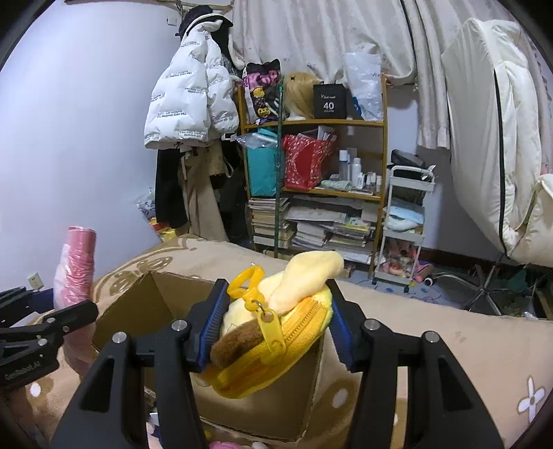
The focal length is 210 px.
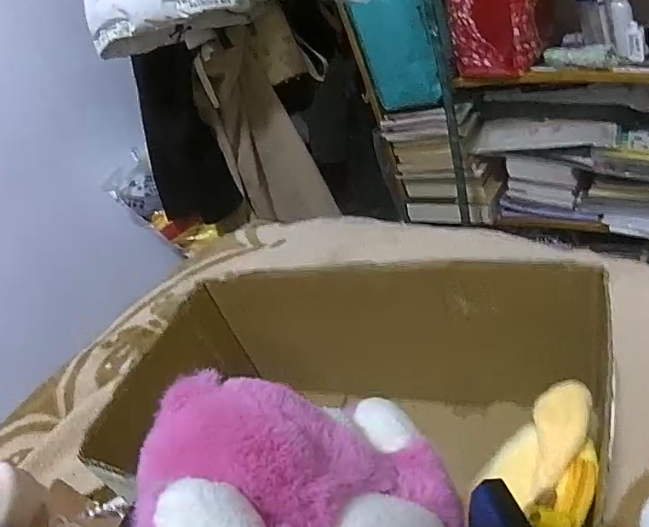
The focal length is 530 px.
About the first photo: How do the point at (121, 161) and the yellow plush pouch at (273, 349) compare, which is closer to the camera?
yellow plush pouch at (273, 349)

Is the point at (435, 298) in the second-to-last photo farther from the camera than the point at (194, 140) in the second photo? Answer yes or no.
No.

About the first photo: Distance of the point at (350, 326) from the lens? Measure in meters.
0.075

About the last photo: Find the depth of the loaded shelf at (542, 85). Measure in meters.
0.935

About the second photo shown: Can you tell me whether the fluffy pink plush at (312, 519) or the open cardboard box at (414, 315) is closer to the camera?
fluffy pink plush

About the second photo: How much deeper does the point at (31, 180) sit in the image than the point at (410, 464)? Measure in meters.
1.036

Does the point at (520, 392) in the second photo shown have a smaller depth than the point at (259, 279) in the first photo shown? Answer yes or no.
No.

